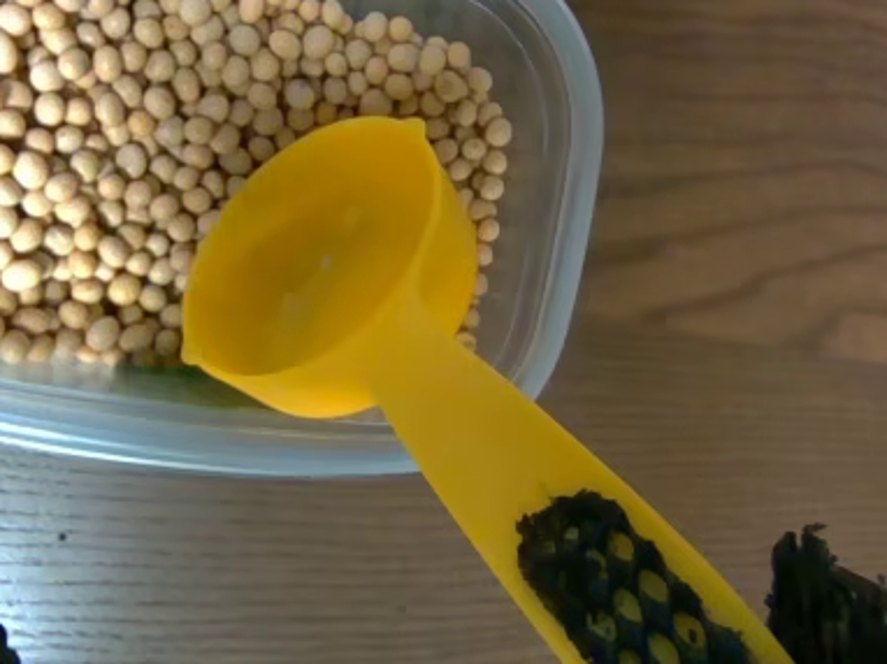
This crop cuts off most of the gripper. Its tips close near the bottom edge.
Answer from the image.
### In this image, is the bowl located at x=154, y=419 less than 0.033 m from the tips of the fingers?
Nope

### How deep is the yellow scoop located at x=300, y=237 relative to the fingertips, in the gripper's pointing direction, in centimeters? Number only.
8.3

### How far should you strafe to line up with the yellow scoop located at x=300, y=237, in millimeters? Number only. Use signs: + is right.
-13

